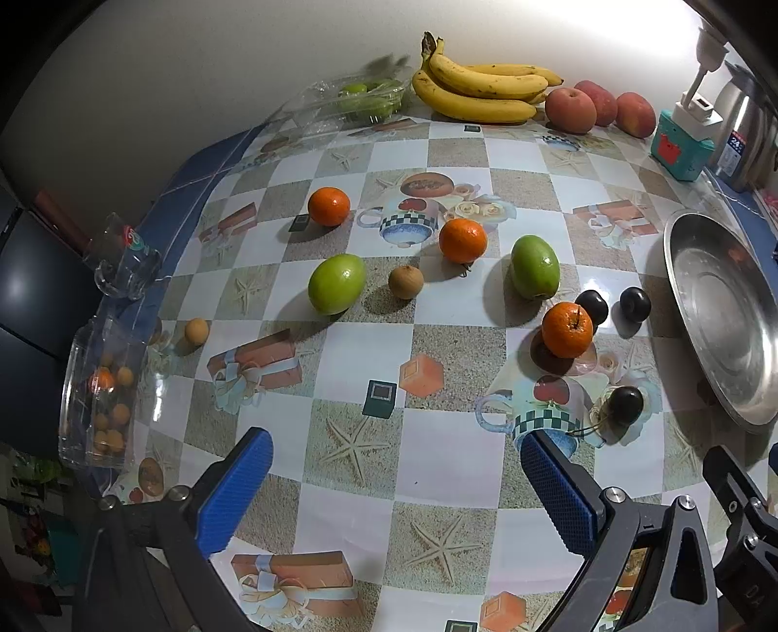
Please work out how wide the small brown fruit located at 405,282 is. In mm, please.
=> 25
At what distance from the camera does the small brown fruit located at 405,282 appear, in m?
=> 0.205
